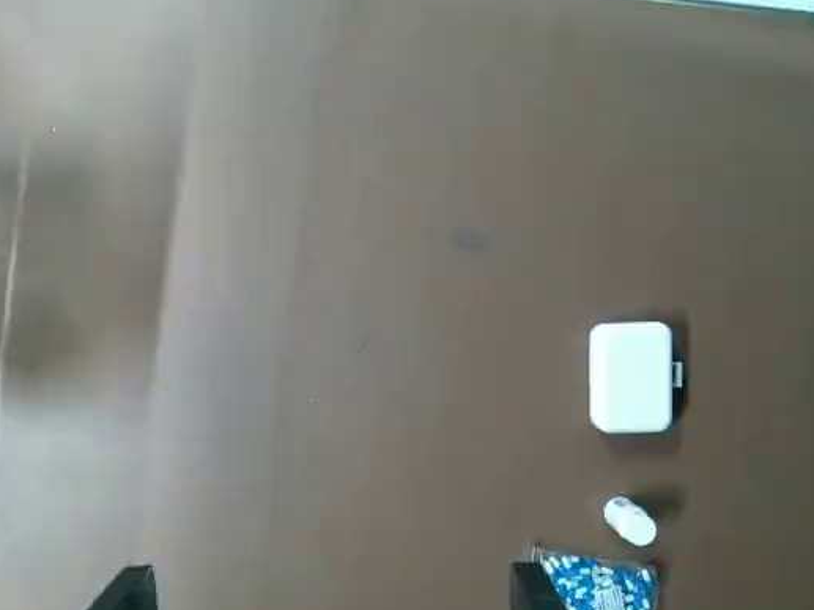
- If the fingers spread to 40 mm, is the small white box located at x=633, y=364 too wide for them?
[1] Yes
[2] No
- [1]
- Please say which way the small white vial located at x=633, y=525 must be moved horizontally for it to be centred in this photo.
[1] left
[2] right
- [1]
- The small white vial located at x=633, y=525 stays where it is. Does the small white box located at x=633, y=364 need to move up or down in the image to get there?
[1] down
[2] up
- [1]
